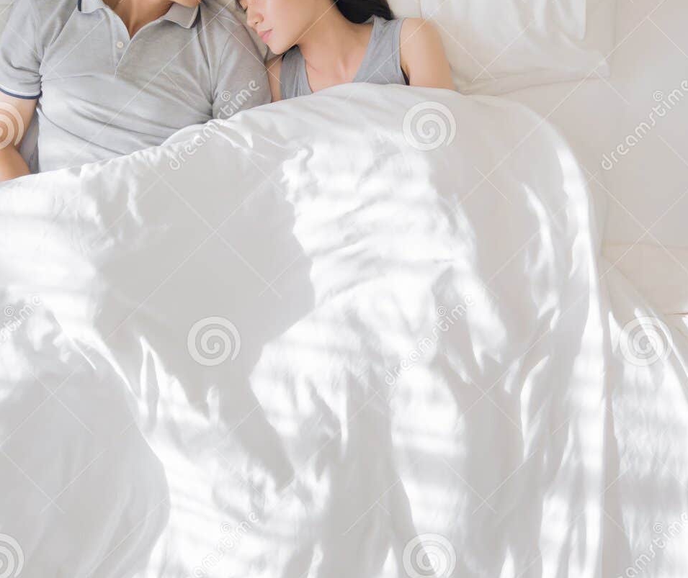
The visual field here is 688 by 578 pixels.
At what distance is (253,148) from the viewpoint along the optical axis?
4.58ft

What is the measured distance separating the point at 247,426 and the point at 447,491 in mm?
302

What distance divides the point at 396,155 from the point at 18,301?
2.08ft

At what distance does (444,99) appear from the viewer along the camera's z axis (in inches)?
55.0

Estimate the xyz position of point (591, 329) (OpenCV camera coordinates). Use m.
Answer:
(0.38, 0.06, 1.33)

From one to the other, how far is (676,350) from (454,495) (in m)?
0.42

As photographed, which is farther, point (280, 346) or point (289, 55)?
point (289, 55)

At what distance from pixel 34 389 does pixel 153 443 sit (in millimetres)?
201

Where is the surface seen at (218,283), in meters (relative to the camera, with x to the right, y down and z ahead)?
(-0.20, -0.01, 1.35)

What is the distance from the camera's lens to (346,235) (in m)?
1.35

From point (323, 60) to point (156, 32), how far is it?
12.0 inches

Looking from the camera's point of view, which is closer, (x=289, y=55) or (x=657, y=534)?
(x=657, y=534)

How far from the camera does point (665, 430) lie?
52.3 inches

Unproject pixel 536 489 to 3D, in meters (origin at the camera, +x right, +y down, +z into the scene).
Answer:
(0.28, 0.30, 1.30)

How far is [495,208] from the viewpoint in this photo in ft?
4.47

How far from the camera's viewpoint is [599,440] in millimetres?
1293

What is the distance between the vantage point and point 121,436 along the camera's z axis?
4.34ft

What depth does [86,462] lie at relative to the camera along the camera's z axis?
1.31 metres

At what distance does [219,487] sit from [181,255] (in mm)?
363

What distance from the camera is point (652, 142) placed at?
1.55 metres
